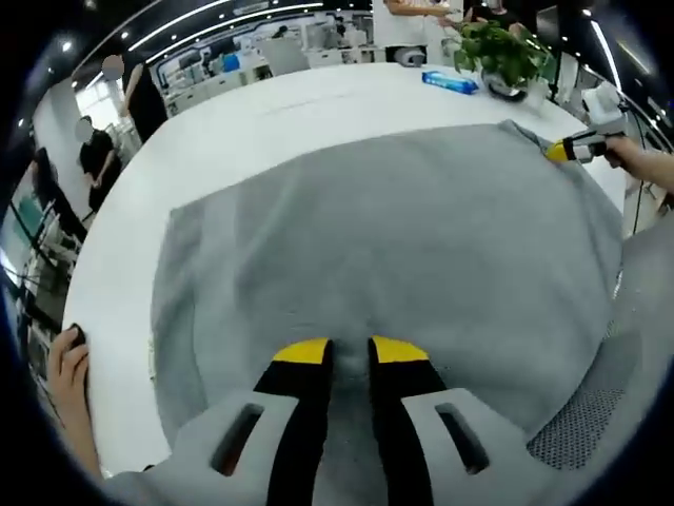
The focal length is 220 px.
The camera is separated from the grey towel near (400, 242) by 16.0cm.
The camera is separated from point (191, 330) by 12.5cm.
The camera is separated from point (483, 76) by 45.6cm.
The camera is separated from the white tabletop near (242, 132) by 32.6cm.
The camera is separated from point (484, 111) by 37.1cm.
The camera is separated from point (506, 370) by 9.5cm.
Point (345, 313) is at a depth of 13.1cm.
